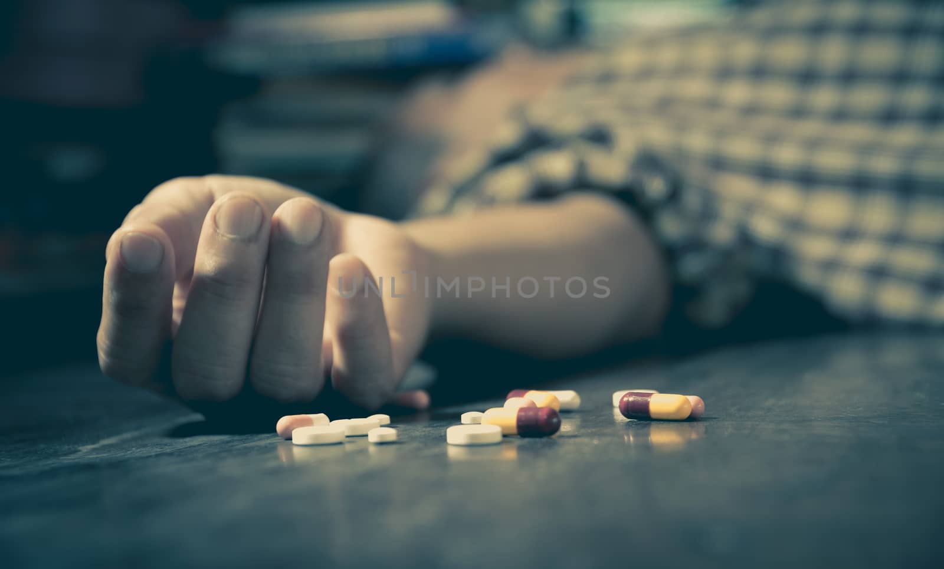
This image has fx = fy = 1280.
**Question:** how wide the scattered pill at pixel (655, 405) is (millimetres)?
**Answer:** 6 mm

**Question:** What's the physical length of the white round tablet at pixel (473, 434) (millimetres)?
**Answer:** 13 mm

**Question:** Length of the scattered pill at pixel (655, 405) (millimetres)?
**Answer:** 18 mm

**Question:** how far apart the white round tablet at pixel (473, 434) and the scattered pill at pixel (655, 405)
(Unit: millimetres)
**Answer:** 51 mm

